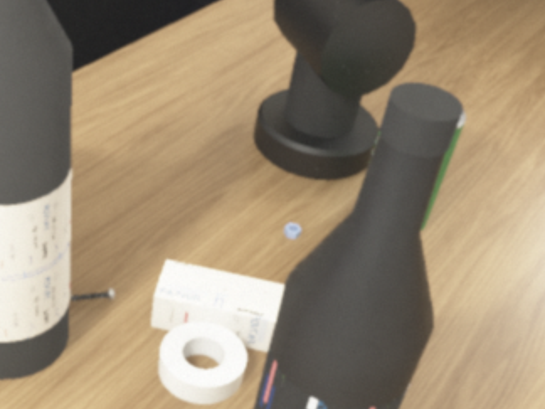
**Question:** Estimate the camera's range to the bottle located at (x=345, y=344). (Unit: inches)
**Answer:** about 15.3 in

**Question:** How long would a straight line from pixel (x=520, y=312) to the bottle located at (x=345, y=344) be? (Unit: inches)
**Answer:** about 14.9 in

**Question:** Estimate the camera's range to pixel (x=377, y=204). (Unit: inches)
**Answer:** about 14.5 in

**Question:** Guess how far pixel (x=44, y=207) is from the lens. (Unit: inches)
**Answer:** about 19.6 in

